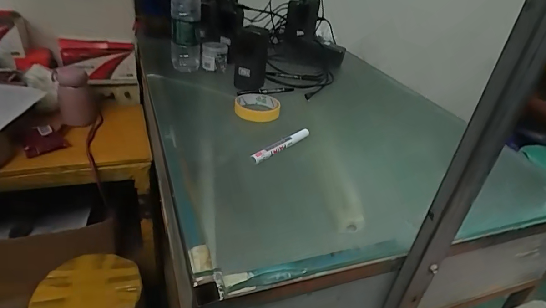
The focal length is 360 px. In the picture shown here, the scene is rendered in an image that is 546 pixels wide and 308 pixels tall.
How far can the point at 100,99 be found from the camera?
1.065 meters

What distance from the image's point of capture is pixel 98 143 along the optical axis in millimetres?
1021

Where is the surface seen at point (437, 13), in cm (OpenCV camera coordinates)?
(67.2, -57.0, 147.4)

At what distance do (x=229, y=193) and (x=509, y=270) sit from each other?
50.1 centimetres

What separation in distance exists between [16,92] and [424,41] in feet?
5.160

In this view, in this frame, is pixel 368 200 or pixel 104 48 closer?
pixel 368 200

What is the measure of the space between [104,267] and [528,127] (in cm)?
216.9

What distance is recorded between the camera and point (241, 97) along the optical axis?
756mm

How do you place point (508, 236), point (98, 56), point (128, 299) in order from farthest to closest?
point (98, 56) > point (128, 299) > point (508, 236)

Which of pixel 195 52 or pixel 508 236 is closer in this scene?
pixel 508 236

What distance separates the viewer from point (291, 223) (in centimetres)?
69.9

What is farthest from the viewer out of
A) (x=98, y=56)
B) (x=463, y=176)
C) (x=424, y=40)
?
(x=424, y=40)

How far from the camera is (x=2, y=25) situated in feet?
2.848

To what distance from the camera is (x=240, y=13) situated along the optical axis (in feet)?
3.227

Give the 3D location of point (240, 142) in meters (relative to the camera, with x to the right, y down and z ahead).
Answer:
(-0.064, -0.022, 0.711)

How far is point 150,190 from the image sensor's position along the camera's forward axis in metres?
0.907

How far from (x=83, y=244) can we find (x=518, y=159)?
101.1cm

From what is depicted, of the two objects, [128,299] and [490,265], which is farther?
[128,299]

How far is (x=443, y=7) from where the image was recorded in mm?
1452

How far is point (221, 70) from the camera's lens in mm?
900

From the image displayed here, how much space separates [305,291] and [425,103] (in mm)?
553

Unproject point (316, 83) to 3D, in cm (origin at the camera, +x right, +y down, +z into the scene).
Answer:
(11.0, -17.9, 91.6)

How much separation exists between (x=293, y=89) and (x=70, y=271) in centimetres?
67.5
